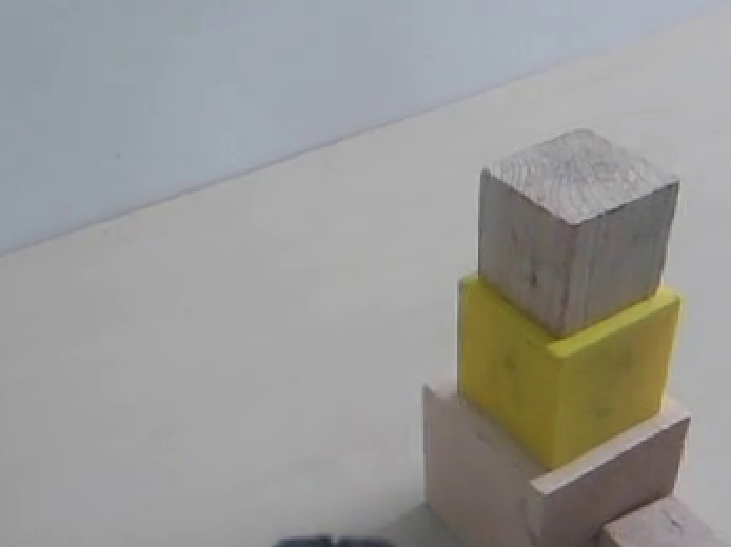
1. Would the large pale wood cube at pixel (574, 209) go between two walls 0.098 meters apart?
Yes
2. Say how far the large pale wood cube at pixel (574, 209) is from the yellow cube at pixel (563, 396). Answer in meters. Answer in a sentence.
The estimated distance from the yellow cube at pixel (563, 396) to the large pale wood cube at pixel (574, 209) is 0.068 meters.
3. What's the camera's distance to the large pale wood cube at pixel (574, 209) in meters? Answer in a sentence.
From where the picture was taken, the large pale wood cube at pixel (574, 209) is about 0.322 meters away.
